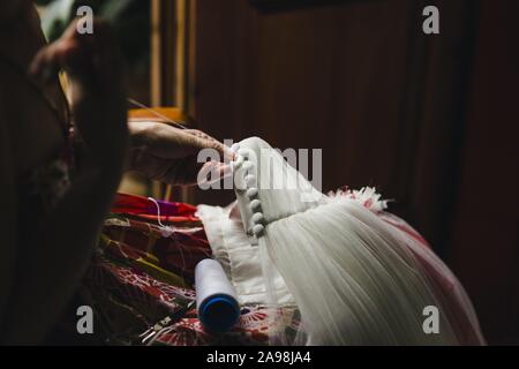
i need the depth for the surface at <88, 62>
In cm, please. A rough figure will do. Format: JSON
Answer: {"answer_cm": 88}
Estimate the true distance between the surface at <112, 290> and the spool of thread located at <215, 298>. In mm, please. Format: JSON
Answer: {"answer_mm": 164}
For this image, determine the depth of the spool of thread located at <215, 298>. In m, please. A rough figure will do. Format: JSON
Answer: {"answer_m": 1.04}
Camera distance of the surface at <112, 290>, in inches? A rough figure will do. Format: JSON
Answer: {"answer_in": 44}
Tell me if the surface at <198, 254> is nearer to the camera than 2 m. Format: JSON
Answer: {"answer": true}
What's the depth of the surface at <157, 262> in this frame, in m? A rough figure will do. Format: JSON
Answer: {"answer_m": 1.19}
